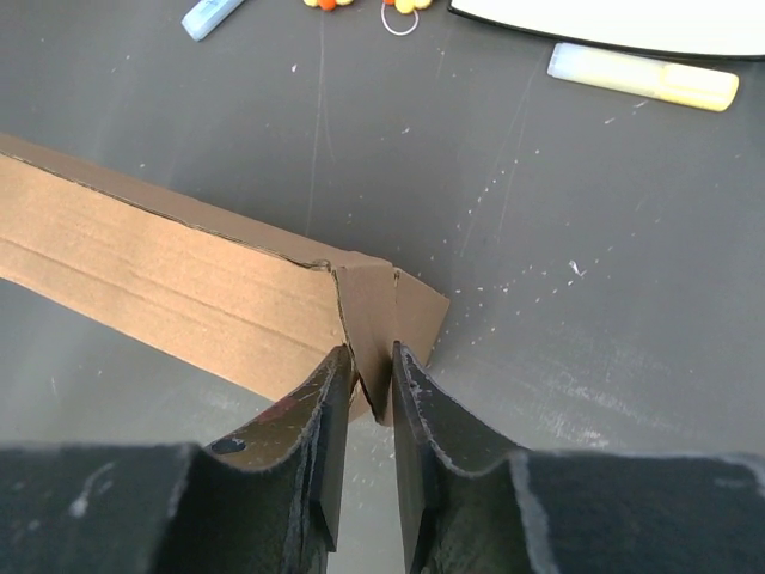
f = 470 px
Q1. hand lined up w/ the box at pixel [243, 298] to within 3.2 cm? (yes/no)
A1. no

Q2. Along the tool's pointing axis, how far past the tip is the yellow marker at pixel [691, 86]? I need it in centimeters. Just the number.
A2. 21.3

Q3. What is the remaining forward travel for the fingers to reach the box? I need it in centimeters. Just the number.
A3. 2.8

Q4. How far am I from the blue marker at pixel [197, 30], measured at the fingertips? I need it in centimeters. Just the number.
A4. 38.1

